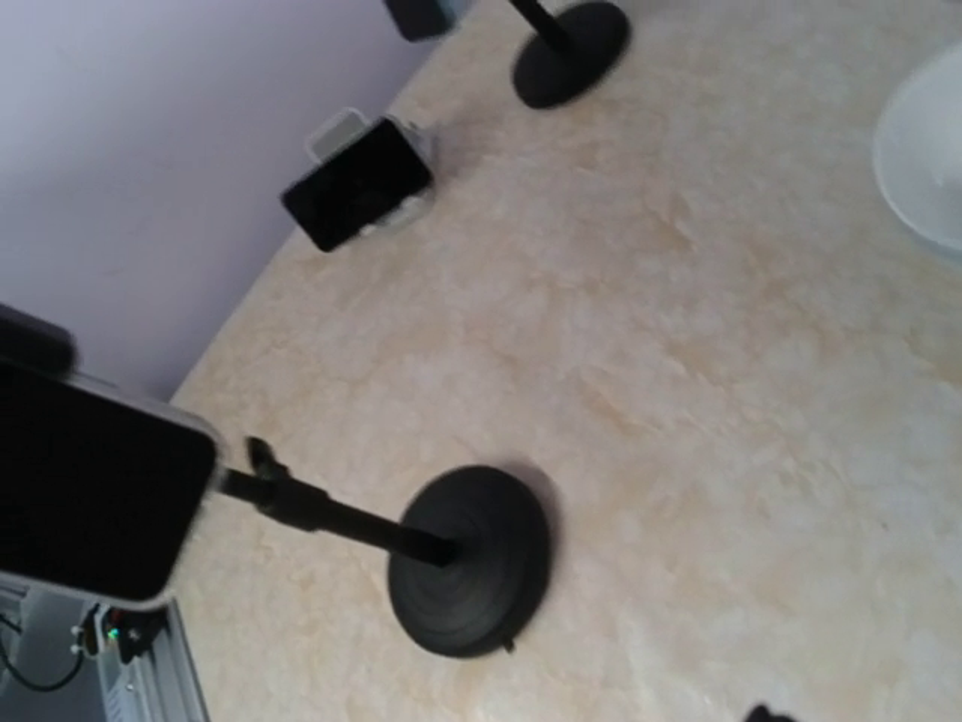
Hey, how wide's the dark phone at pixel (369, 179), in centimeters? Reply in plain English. Side to side, the width of the dark phone at pixel (369, 179) is about 6.6 cm.
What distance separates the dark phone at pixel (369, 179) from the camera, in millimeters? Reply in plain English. Measured from the camera, the dark phone at pixel (369, 179) is 642 mm away.
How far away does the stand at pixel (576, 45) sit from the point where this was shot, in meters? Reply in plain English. The range from the camera to the stand at pixel (576, 45) is 0.601 m.
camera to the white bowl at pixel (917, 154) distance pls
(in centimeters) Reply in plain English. The estimated depth of the white bowl at pixel (917, 154) from the camera is 31.9 cm.
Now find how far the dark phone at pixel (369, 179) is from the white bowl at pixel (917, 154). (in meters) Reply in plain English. The Euclidean distance from the white bowl at pixel (917, 154) to the dark phone at pixel (369, 179) measures 0.441 m.
